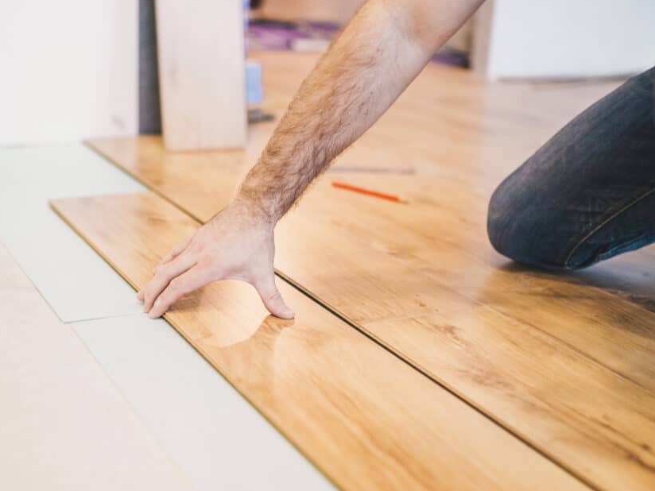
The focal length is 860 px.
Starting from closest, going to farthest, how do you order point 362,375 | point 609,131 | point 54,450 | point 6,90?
1. point 54,450
2. point 362,375
3. point 609,131
4. point 6,90

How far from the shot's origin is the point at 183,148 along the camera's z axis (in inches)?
98.4

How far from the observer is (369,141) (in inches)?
105

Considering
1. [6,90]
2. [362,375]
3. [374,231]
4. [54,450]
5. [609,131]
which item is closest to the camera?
[54,450]

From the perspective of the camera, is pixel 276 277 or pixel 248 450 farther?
pixel 276 277

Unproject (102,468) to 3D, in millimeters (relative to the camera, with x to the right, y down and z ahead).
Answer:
(-231, 230, 885)

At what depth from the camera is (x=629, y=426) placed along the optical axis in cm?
99

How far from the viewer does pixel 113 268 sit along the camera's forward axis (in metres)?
1.50

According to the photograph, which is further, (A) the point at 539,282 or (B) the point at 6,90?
(B) the point at 6,90

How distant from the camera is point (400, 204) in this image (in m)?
1.97

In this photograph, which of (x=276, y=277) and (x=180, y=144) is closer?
(x=276, y=277)

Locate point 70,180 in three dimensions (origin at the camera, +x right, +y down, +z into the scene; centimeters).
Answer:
(-63, -16, 211)

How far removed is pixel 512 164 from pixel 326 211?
0.74 metres

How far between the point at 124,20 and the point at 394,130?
36.5 inches

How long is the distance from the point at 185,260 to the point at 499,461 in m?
0.53

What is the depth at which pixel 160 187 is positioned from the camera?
6.72 feet

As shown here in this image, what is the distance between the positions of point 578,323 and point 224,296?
21.7 inches

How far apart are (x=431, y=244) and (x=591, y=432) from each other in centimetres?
75

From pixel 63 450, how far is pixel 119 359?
0.76 ft

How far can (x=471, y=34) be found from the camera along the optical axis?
15.5 feet

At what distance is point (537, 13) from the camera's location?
431 centimetres

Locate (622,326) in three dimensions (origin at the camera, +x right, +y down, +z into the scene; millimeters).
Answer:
(449, 124, 1294)

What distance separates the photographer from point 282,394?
104cm
